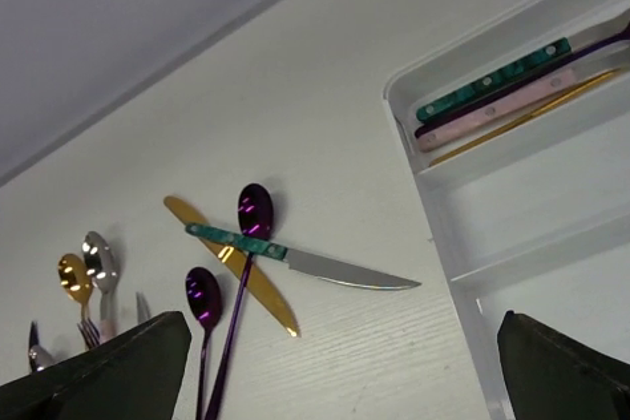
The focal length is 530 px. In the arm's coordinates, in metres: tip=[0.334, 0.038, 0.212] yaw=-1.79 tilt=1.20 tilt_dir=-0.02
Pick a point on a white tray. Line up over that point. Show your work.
White tray: at (608, 219)
Going straight down, the gripper lands at: (503, 369)
Offset right in the image ≈ 0.072 m
Offset up in the image ≈ 0.082 m
Image right, in the arm's axes = (cos(yaw), sin(yaw)) = (cos(-1.79), sin(-1.79)) = (-0.217, -0.976)
Image up, in the arm's axes = (-sin(yaw), cos(yaw)) = (0.976, -0.217)
Move = offset right × image right + offset up × image up = 0.072 × (-0.217, -0.976) + 0.082 × (0.976, -0.217) = (0.064, -0.088) m
New position = tip + move = (0.334, 0.038) + (0.064, -0.088) = (0.398, -0.050) m
Distance to move = √(0.064² + (-0.088)²) = 0.109 m
Lined up before moving (within 0.02 m)? 0.109 ≥ 0.02, so no
